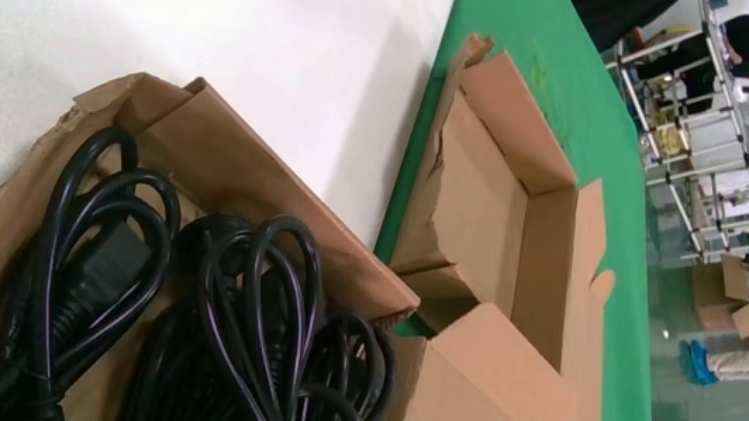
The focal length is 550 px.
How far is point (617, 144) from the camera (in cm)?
91.6
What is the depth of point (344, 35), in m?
0.412
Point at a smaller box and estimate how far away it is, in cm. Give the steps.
Position in the image: (722, 294)
Opposite edges: (716, 264), (729, 330)
Size in the image = sqrt((729 - 716)**2 + (330 - 264)**2) = 67 px
Physical size ~ 58.2 cm
Distance from the camera = focal length * physical size / size in the image = 550 * 58.2 / 67 = 477.8 cm
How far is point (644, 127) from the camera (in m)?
4.259
